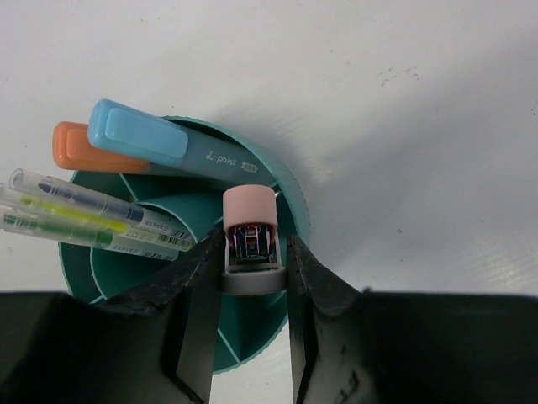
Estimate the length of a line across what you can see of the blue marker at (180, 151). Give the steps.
Real size: about 2.2 cm
Edges: (175, 168), (188, 129)
Apparent size = sqrt((188 - 175)^2 + (168 - 129)^2) = 41 px
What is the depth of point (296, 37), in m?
0.248
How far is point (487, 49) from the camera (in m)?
0.223
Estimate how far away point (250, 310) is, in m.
0.204
